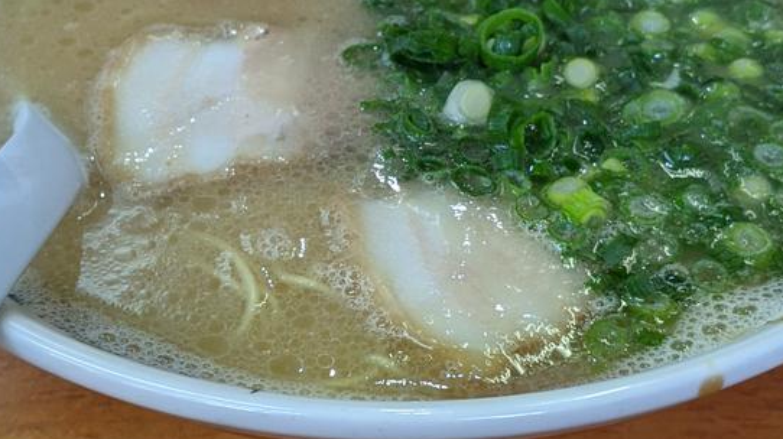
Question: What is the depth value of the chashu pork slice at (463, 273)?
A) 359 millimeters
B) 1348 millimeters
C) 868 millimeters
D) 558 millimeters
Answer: A

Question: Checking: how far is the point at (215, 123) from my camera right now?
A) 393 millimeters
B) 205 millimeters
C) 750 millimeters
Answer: A

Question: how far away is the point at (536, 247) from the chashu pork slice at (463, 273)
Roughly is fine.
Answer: 15 millimeters

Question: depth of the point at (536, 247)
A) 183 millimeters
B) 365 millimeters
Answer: B

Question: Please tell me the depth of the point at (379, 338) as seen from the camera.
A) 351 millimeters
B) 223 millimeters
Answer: A

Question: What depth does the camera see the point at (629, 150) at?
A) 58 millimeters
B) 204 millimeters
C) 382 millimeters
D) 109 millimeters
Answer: C

